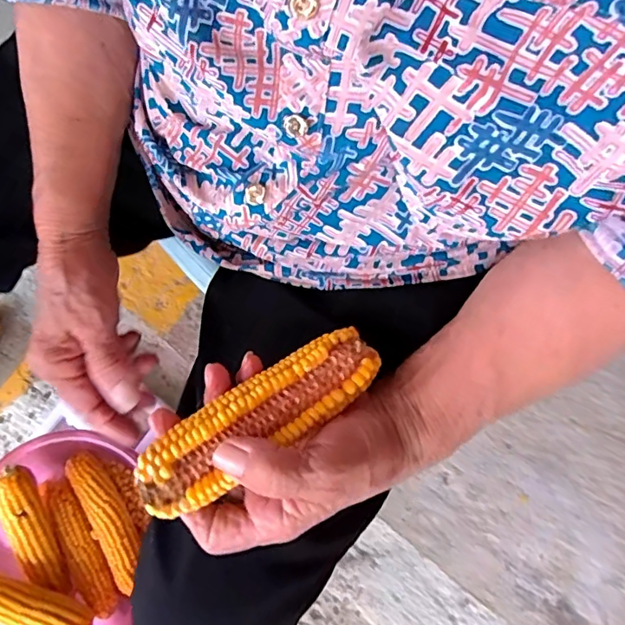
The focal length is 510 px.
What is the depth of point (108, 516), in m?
0.63
